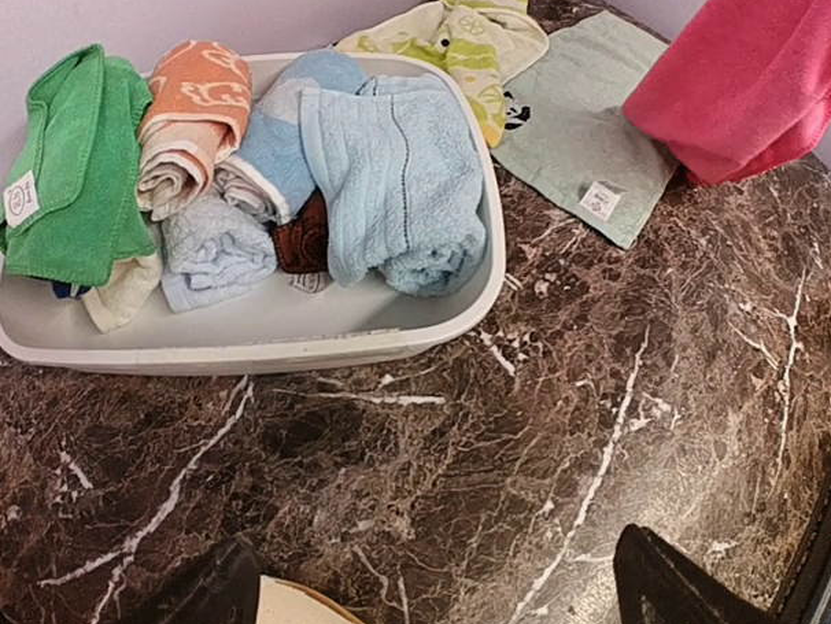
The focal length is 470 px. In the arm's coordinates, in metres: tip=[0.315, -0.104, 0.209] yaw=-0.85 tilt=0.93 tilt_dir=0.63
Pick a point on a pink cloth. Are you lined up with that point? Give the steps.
Pink cloth: pixel (745, 92)
Going straight down, the gripper lands at: (396, 555)
Gap right in the image ~ 0.285 m
Gap up in the image ~ 0.323 m
Image right, in the arm's axes = (cos(yaw), sin(yaw)) = (cos(-0.85), sin(-0.85)) = (0.660, -0.751)
Image up, in the arm's axes = (-sin(yaw), cos(yaw)) = (0.751, 0.660)
Move = gap right * image right + gap up * image up = 0.285 * (0.660, -0.751) + 0.323 * (0.751, 0.660) = (0.431, -0.001) m
New position = tip + move = (0.315, -0.104) + (0.431, -0.001) = (0.746, -0.105) m
Length of the move = sqrt(0.431**2 + (-0.001)**2) = 0.431 m
Lined up (within 0.02 m)? 0.431 >= 0.02, so no
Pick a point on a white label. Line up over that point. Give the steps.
White label: pixel (22, 210)
Going straight down, the gripper lands at: (396, 555)
Gap right in the image ~ -0.230 m
Gap up in the image ~ 0.152 m
Image right, in the arm's axes = (cos(yaw), sin(yaw)) = (cos(-0.85), sin(-0.85)) = (0.660, -0.751)
Image up, in the arm's axes = (-sin(yaw), cos(yaw)) = (0.751, 0.660)
Move = gap right * image right + gap up * image up = -0.230 * (0.660, -0.751) + 0.152 * (0.751, 0.660) = (-0.038, 0.273) m
New position = tip + move = (0.315, -0.104) + (-0.038, 0.273) = (0.277, 0.169) m
Length of the move = sqrt((-0.038)**2 + 0.273**2) = 0.276 m
Lined up before moving (within 0.02 m)? 0.276 >= 0.02, so no
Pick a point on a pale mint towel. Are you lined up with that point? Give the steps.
Pale mint towel: pixel (568, 141)
Going straight down, the gripper lands at: (396, 555)
Gap right in the image ~ 0.165 m
Gap up in the image ~ 0.371 m
Image right, in the arm's axes = (cos(yaw), sin(yaw)) = (cos(-0.85), sin(-0.85)) = (0.660, -0.751)
Image up, in the arm's axes = (-sin(yaw), cos(yaw)) = (0.751, 0.660)
Move = gap right * image right + gap up * image up = 0.165 * (0.660, -0.751) + 0.371 * (0.751, 0.660) = (0.388, 0.121) m
New position = tip + move = (0.315, -0.104) + (0.388, 0.121) = (0.703, 0.017) m
Length of the move = sqrt(0.388**2 + 0.121**2) = 0.406 m
Lined up (within 0.02 m)? 0.406 >= 0.02, so no
